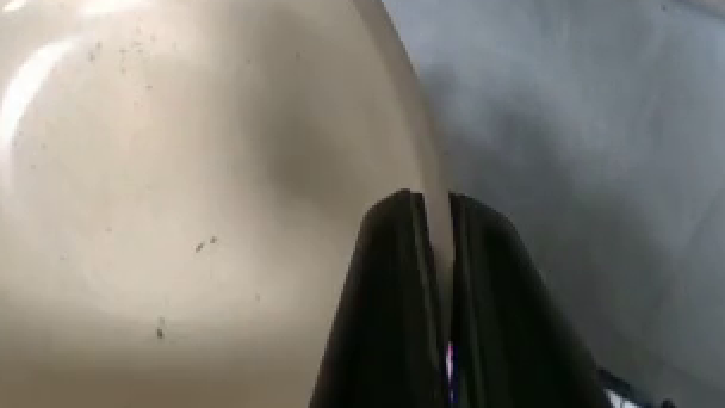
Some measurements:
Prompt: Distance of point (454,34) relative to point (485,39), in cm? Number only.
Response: 2.8

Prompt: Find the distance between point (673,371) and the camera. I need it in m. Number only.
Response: 0.637

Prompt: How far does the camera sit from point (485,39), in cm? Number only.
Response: 68.7

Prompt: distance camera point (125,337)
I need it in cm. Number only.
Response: 19.0

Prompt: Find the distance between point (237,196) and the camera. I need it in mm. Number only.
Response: 182

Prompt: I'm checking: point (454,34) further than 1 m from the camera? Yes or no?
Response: No.

